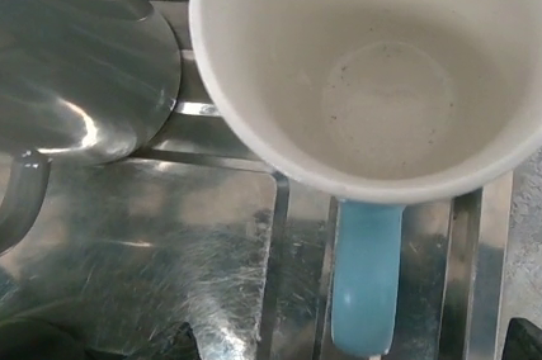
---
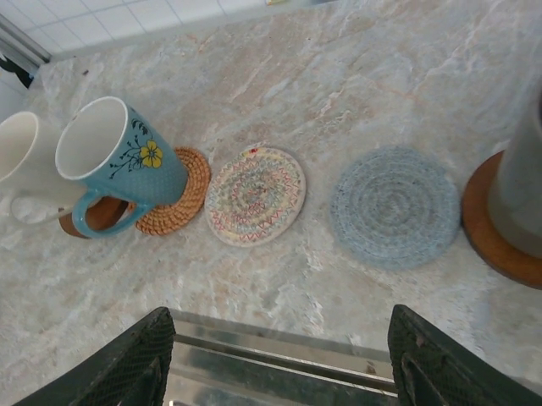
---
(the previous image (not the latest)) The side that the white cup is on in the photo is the right.
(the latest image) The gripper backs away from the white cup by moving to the right.
